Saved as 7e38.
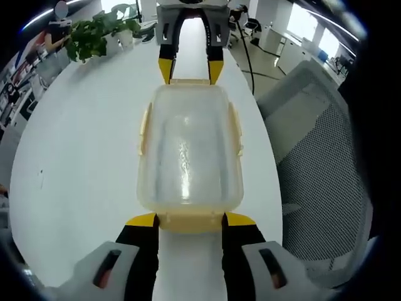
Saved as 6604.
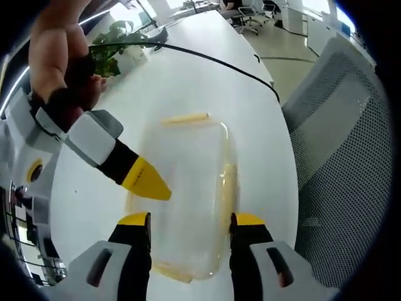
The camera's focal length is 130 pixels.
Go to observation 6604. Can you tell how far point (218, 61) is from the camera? 12.1 inches
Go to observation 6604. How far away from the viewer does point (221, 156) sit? 7.9 inches
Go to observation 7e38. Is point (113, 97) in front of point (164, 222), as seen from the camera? no
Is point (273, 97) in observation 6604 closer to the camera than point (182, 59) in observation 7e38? yes
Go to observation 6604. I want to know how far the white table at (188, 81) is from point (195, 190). 10.1 inches
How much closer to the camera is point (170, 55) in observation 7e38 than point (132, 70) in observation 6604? 13.8 inches
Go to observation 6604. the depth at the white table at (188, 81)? 11.9 inches
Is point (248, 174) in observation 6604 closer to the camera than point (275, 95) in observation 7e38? yes
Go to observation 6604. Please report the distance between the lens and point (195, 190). 7.6 inches
